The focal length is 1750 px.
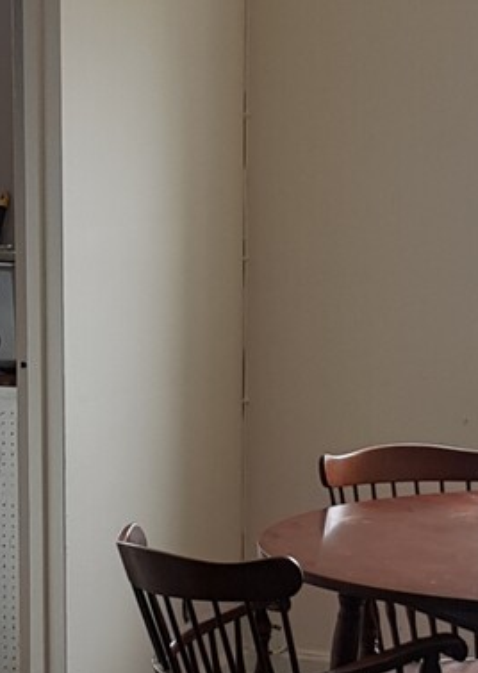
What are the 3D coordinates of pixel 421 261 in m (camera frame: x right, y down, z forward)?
(0.52, -0.21, 4.98)

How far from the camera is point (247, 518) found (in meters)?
5.25

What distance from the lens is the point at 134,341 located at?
469 cm

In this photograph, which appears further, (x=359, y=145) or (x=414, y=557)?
(x=359, y=145)

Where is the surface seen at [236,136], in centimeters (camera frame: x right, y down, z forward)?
(-1, -58, 514)

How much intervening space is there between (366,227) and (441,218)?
230mm

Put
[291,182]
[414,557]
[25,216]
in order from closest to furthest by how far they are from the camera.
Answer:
[414,557]
[25,216]
[291,182]

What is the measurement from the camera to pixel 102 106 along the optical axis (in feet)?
14.7

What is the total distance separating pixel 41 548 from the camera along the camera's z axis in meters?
4.42

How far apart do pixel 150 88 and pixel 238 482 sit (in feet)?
4.05

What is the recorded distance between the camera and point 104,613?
4.60 metres

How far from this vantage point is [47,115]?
4.33 m

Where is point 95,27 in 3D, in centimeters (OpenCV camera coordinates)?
(-36, -77, 444)

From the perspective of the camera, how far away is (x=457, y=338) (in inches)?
195

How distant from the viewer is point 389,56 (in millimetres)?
4969

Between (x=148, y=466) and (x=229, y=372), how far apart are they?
0.50 meters

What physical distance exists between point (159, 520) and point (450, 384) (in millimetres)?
906

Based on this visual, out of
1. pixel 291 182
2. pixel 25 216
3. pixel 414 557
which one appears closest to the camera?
pixel 414 557

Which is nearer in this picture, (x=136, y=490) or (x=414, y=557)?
(x=414, y=557)

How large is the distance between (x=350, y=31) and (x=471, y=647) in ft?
5.95

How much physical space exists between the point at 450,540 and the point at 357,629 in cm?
26

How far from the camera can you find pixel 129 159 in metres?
4.62

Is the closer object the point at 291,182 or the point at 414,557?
the point at 414,557
